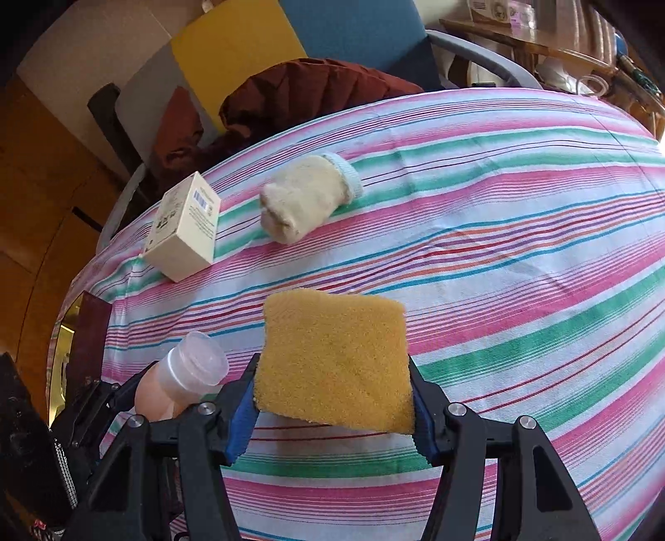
| camera range to point (316, 151) (cm) | 24.0 |
| point (348, 346) distance to camera (cm) | 9.5 |
| further back: point (137, 169) or point (461, 361) | point (137, 169) |
| point (204, 415) z distance from camera (cm) | 7.1 |
| 3D distance between point (316, 151) and point (118, 250) (cm) | 41.4 |
| point (308, 104) depth (from camera) (cm) | 36.1 |
